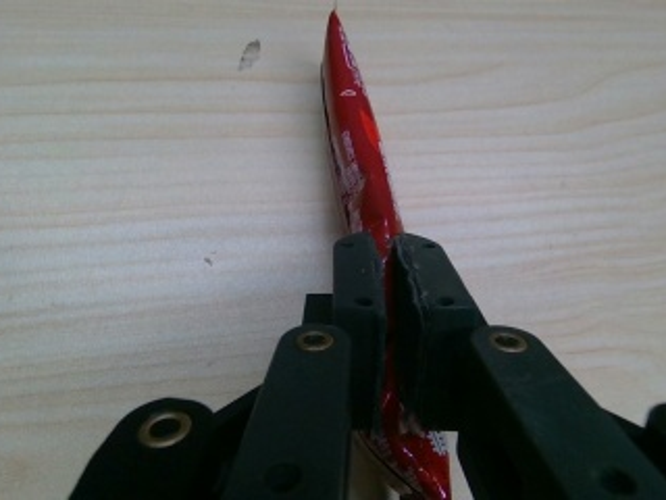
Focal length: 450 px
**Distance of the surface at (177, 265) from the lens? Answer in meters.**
0.126

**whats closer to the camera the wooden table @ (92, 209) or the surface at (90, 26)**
wooden table @ (92, 209)

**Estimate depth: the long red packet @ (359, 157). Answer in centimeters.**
12.3

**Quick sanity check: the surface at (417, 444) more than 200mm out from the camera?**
No

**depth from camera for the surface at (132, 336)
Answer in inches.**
4.6

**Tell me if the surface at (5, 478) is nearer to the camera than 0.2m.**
Yes

